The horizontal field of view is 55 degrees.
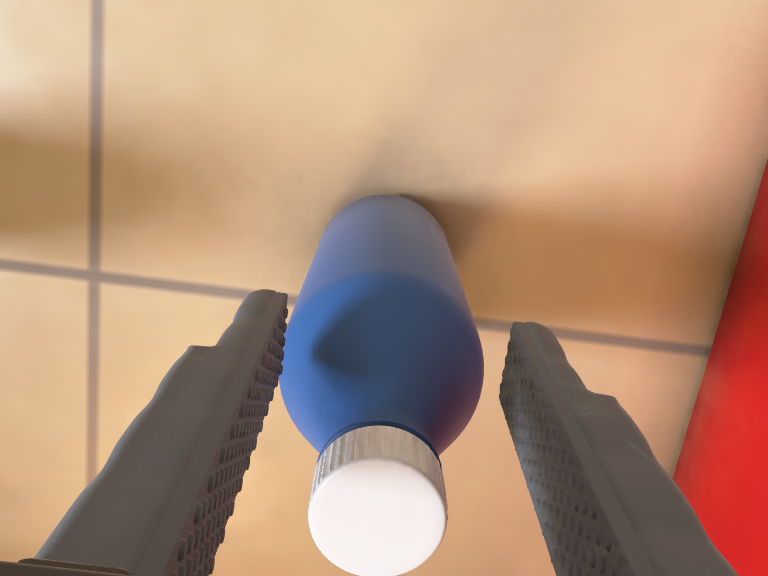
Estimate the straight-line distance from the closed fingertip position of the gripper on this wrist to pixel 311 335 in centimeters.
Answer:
3.2

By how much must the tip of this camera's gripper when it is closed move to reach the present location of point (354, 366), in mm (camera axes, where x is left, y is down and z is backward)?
(12, 6, 1)

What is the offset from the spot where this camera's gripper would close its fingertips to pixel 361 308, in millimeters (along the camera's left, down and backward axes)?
(10, -10, -16)

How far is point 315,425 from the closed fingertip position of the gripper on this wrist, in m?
0.032

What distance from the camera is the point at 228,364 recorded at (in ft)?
0.494

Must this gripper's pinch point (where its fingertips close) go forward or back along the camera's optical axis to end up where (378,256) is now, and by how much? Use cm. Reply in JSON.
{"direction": "forward", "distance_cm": 5.0}

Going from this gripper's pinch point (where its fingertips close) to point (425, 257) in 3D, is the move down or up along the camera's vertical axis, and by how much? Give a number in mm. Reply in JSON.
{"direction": "up", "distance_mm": 28}

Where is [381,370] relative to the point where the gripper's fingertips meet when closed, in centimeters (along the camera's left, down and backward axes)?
(0.4, 0.6, 0.4)

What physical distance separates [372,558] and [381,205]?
0.208 meters

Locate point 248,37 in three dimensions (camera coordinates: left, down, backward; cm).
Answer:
(6.7, -12.4, -36.4)

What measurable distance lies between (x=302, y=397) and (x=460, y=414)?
48mm

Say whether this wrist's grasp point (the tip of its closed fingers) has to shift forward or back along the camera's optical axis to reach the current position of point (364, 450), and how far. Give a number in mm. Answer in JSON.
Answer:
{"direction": "back", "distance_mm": 41}

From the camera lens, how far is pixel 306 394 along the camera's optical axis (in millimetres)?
216

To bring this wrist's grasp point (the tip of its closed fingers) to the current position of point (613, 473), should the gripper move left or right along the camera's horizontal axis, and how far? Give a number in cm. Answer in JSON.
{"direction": "right", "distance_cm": 3.7}

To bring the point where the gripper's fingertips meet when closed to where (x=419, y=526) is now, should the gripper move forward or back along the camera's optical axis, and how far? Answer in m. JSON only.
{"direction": "back", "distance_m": 0.041}

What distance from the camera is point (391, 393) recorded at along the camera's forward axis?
0.648ft

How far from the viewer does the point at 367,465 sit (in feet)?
0.534

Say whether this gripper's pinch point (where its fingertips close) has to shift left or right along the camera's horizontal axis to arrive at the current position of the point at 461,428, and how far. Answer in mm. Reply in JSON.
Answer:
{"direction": "right", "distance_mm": 21}

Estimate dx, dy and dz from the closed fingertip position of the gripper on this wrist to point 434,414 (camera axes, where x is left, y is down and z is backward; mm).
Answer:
(-11, 19, 5)
